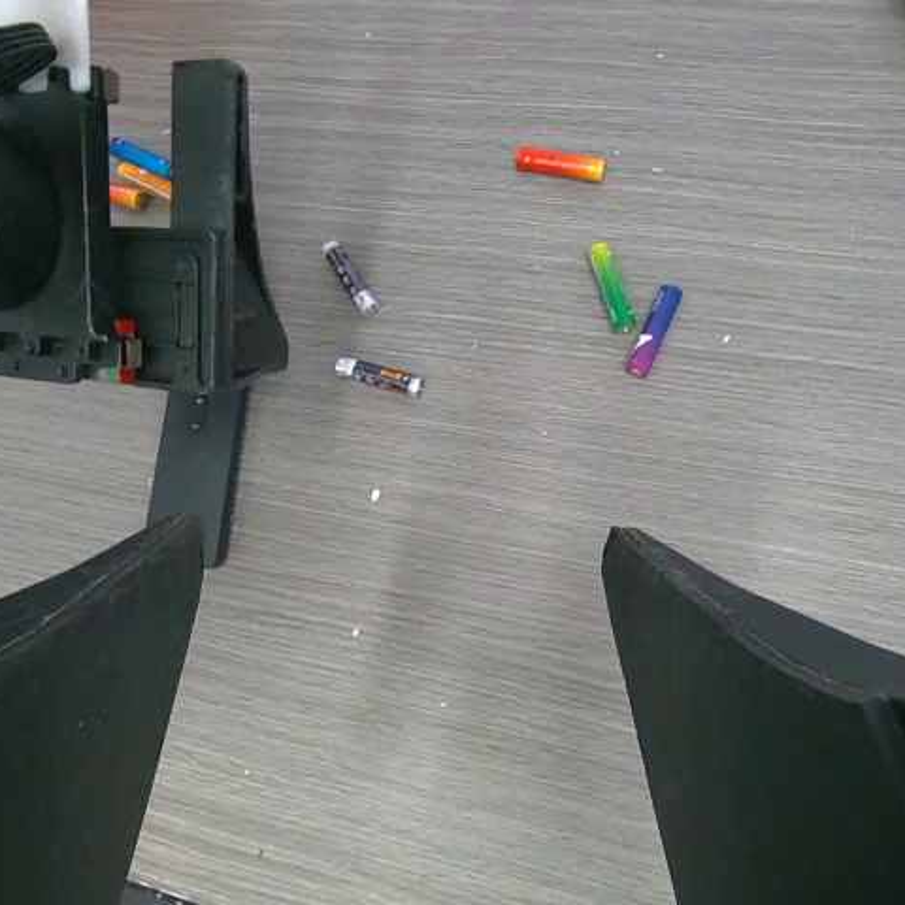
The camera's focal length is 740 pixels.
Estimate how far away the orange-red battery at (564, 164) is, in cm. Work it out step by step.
Physical span ≈ 4.3 cm
Edges: (514, 157), (604, 171)
Apparent span = √((604 - 514)² + (171 - 157)²) = 91 px
Distance from the camera = focal length × physical span / apparent span = 740 × 4.3 / 91 = 35.0 cm
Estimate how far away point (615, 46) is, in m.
0.37
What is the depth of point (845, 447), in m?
0.31
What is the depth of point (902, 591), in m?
0.29
